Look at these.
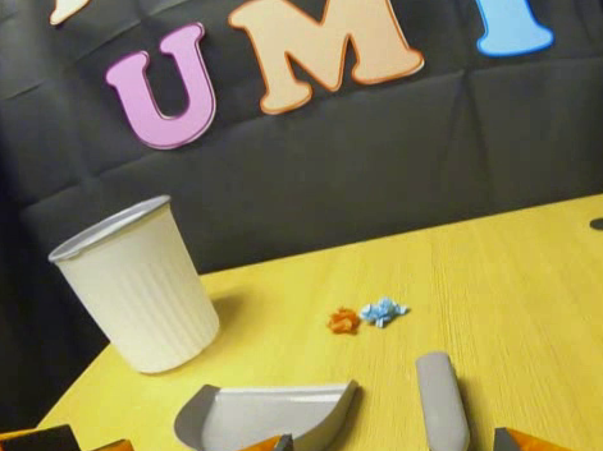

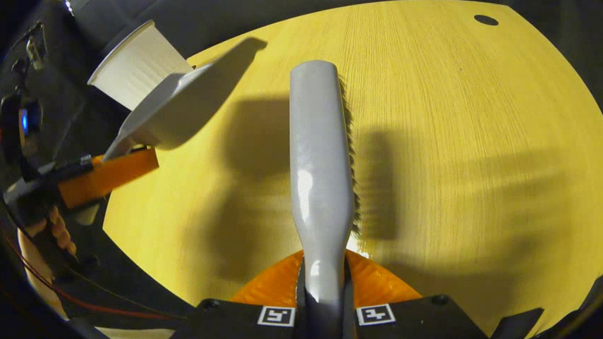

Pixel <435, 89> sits 200 mm from the camera.
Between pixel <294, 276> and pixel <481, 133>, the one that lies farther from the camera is pixel <481, 133>.
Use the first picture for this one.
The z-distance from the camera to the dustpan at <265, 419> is 441 mm.
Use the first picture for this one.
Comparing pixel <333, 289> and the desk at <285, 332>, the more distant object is pixel <333, 289>.
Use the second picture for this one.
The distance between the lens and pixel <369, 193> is 188 mm.
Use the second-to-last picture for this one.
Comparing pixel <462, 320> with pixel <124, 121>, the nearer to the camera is pixel <462, 320>.
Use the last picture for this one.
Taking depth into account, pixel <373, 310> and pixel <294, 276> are 50 mm apart.
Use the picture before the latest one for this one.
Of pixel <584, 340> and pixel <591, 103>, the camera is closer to pixel <584, 340>.
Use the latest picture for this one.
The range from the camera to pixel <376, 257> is 163 mm.
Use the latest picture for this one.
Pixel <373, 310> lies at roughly 70 mm from the camera.
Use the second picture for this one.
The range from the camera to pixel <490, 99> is 168 mm.
